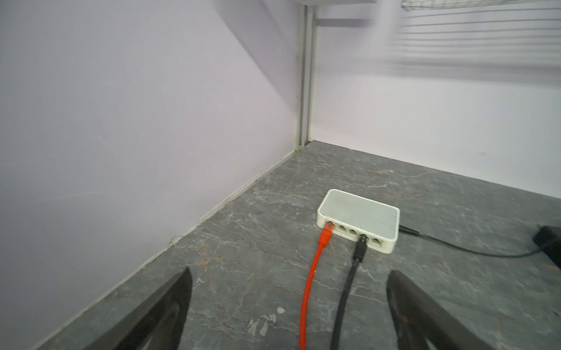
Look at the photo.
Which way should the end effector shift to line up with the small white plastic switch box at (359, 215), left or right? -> right
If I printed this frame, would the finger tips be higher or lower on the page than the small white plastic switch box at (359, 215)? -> lower
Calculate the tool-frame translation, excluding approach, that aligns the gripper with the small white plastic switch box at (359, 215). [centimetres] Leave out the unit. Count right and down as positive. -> [10.9, 8.8]
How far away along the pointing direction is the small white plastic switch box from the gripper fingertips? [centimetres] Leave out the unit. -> 16.0
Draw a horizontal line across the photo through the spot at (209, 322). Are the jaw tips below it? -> no
